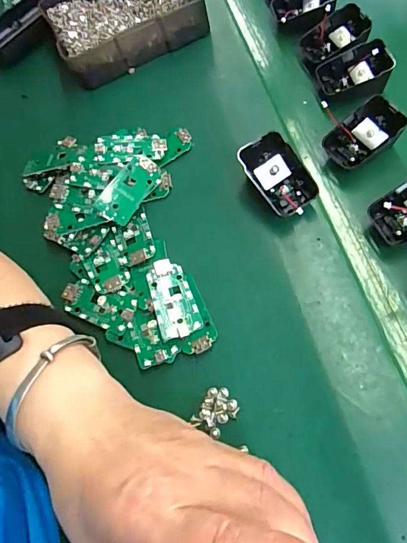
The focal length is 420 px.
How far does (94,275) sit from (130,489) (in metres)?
0.200

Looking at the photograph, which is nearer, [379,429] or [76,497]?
[76,497]

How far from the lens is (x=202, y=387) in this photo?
1.059 ft

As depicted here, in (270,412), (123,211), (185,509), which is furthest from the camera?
(123,211)

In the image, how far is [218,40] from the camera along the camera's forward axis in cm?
44.6

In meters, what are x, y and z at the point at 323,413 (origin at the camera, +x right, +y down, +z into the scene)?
(0.085, 0.097, 0.300)

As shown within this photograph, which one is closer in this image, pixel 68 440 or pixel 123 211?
pixel 68 440

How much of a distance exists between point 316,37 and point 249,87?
0.087 m

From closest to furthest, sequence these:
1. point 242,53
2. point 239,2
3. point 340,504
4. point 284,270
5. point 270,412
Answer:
point 340,504 → point 270,412 → point 284,270 → point 242,53 → point 239,2

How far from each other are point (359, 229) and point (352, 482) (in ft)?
0.622

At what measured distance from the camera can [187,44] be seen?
1.476 feet

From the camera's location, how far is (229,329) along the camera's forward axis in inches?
13.14

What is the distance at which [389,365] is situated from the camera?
0.301 metres

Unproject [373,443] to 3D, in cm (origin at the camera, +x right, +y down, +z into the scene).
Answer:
(11.5, 11.3, 28.6)

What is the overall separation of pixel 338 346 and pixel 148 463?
16.6 cm

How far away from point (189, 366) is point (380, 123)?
265 mm

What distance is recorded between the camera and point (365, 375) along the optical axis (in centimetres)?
30.1

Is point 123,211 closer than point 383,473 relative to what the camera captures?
No

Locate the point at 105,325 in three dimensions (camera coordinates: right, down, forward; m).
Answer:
(-0.075, 0.040, 0.349)

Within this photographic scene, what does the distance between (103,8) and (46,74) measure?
0.102 meters

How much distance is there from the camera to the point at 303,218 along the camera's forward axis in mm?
358

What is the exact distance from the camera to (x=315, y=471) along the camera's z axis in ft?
0.948

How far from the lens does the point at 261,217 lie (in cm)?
36.3
